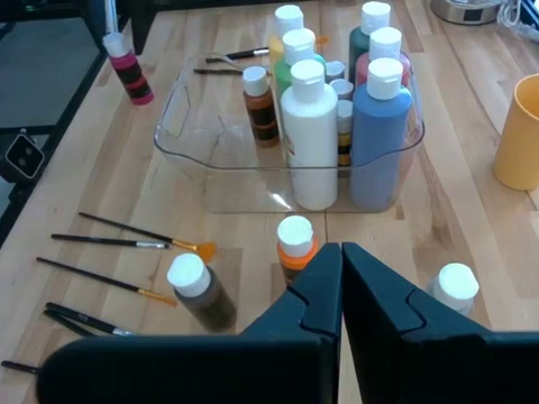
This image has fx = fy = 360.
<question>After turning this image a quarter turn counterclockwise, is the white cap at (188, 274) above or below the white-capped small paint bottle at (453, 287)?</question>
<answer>below</answer>
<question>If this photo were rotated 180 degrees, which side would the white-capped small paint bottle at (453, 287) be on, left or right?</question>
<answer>left</answer>
